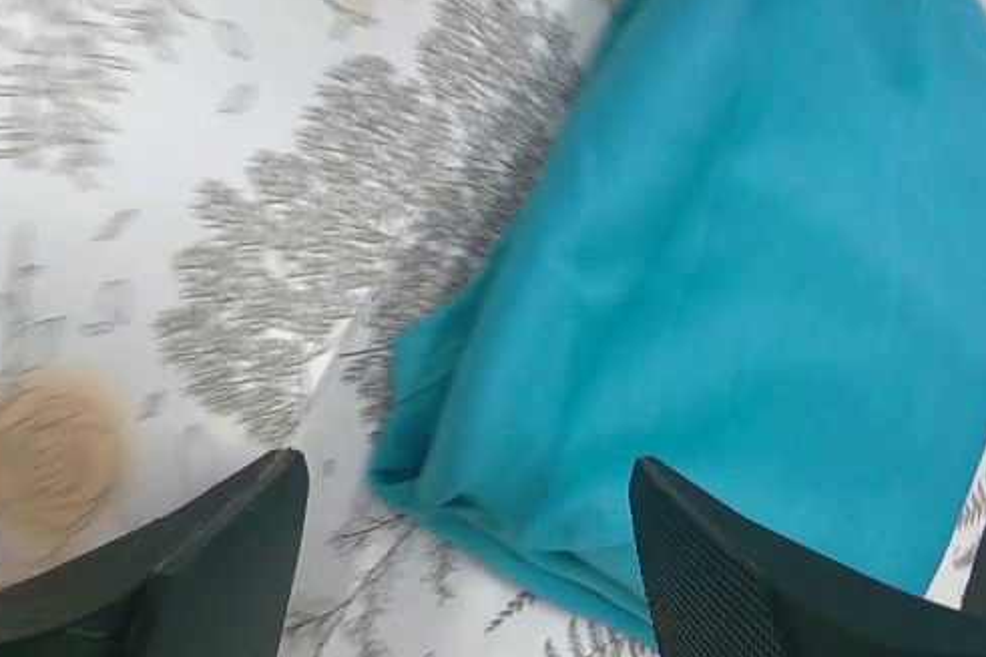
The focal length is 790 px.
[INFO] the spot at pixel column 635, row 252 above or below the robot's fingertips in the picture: above
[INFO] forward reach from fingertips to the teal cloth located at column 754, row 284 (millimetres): 69
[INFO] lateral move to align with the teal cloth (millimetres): right by 76
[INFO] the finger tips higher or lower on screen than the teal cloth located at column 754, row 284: lower
